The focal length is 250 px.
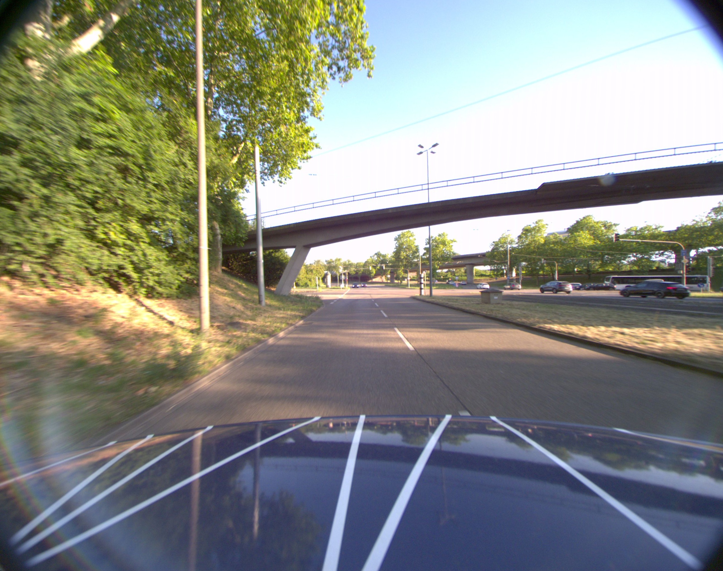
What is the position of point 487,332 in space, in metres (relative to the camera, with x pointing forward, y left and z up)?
(8.50, -4.18, -1.49)

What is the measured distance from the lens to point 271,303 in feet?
51.3

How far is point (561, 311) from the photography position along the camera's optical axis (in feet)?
42.1

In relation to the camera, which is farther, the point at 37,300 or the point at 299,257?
the point at 299,257

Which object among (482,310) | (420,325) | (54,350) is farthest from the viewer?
(482,310)

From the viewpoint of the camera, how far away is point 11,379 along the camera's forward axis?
3.55m

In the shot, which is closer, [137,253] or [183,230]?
[137,253]

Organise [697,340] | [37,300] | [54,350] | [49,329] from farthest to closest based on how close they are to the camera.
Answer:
[697,340] > [37,300] > [49,329] > [54,350]

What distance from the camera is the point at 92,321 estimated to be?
5.62m

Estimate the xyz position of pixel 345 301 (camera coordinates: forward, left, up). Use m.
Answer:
(25.05, 1.70, -1.30)

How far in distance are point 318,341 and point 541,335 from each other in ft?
21.3

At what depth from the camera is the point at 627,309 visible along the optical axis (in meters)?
13.4

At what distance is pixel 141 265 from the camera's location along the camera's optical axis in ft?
24.6

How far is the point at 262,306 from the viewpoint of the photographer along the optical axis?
13249 millimetres

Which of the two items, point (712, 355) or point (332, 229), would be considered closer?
point (712, 355)

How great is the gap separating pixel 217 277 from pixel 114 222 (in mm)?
10088

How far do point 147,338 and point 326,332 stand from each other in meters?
4.93

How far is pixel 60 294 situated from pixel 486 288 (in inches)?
2419

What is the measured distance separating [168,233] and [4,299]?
12.3ft

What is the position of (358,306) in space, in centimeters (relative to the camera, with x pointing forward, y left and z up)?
(1842, 32, -134)

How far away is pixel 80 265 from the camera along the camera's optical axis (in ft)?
18.4

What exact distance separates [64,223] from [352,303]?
1733 cm

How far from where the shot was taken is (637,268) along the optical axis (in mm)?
55819
